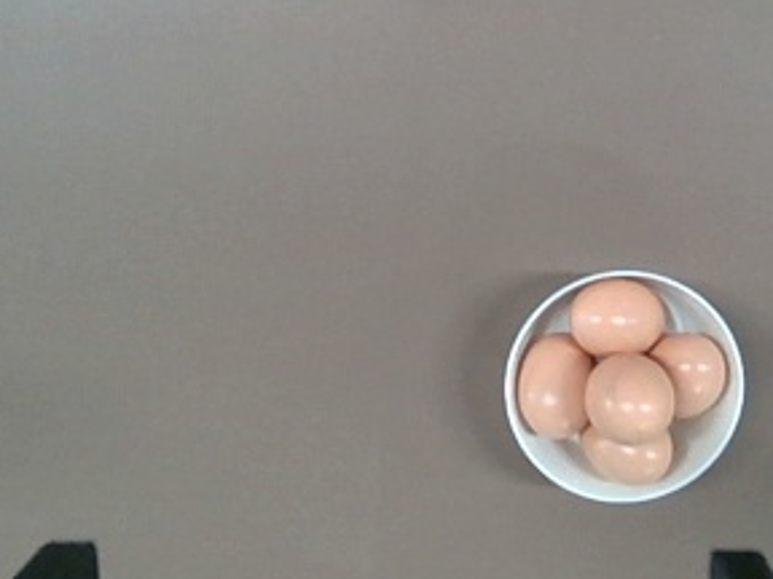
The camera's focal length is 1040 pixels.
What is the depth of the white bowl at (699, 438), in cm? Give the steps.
True size ≈ 11.9 cm
Edges: (505, 387), (744, 387)
Apparent size = 744 − 505 = 239 px
Distance from the camera = focal length × true size ÷ apparent size = 1040 × 11.9 ÷ 239 = 51.8 cm
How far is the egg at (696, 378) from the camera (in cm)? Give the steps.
True size ≈ 3.8 cm
Edges: (677, 334), (708, 406)
Apparent size = √((708 − 677)² + (406 − 334)²) = 78 px
Distance from the camera = focal length × true size ÷ apparent size = 1040 × 3.8 ÷ 78 = 50.7 cm
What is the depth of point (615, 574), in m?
0.573
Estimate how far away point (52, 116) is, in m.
0.549
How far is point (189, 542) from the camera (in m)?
0.574
